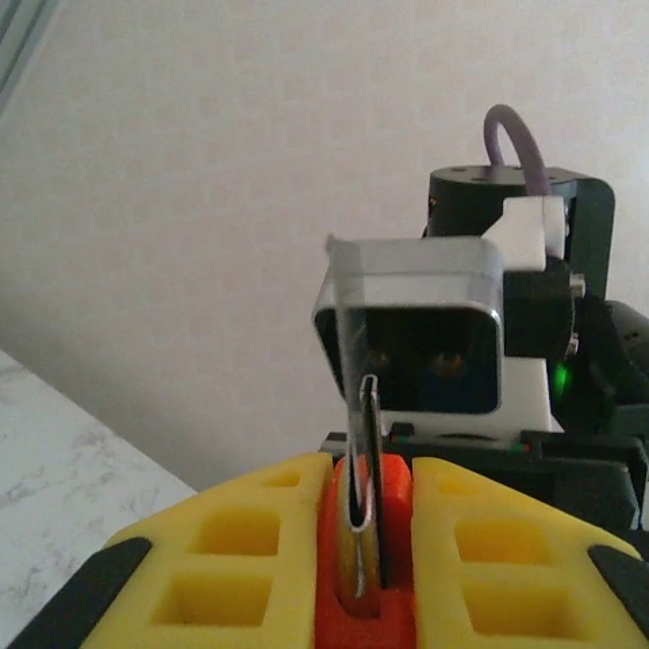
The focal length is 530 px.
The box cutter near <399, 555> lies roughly 2.4 centimetres from the fingertips.
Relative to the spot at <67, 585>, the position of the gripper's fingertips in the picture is higher.
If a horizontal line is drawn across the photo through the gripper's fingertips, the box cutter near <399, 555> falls below it.
